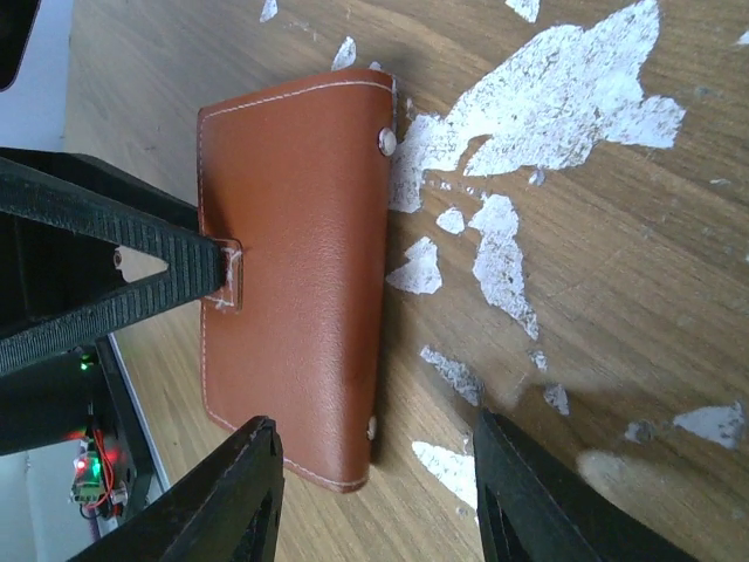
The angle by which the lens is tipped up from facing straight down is 47 deg.
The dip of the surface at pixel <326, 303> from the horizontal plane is 13 deg.
